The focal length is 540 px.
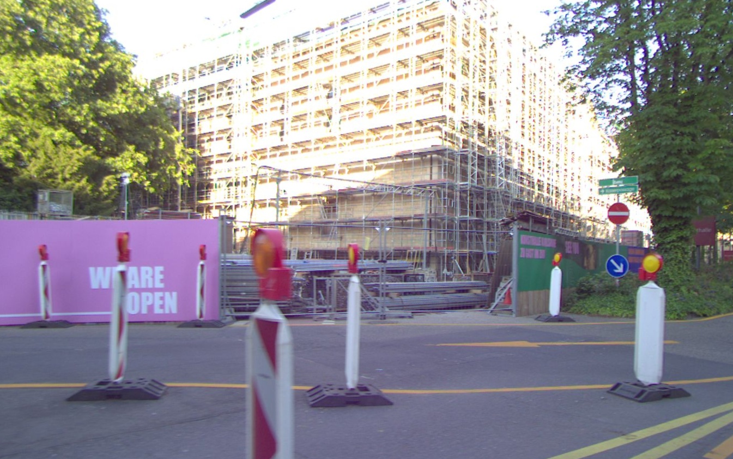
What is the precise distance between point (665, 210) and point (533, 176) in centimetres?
3137

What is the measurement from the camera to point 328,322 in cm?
1027

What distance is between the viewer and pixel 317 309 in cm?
1331

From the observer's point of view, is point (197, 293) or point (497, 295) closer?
point (197, 293)

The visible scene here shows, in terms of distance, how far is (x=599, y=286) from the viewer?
15.2 m

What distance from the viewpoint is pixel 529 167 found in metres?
50.5

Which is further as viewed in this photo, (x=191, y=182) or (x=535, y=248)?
(x=191, y=182)

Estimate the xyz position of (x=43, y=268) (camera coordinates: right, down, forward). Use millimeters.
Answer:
(-6181, 714, 10148)

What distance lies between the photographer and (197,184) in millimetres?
50851

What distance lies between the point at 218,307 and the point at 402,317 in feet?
12.6

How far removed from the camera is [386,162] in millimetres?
38287

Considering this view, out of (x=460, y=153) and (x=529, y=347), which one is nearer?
(x=529, y=347)

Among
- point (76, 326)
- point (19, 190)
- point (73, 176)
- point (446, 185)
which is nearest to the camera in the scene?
point (76, 326)

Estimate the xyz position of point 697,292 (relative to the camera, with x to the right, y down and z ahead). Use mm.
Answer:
(9282, 1719, 15136)

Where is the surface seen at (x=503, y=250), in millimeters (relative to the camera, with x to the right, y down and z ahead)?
(3984, 589, 15722)

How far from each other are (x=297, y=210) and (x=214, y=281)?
33143mm

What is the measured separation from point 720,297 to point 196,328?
15621 mm

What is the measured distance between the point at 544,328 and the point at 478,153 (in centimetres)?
2707

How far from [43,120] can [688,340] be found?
36.2m

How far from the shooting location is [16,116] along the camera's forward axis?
31.2m

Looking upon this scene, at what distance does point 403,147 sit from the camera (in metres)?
35.1

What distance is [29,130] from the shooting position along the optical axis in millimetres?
31218

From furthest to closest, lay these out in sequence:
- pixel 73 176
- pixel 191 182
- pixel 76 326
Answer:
pixel 191 182
pixel 73 176
pixel 76 326
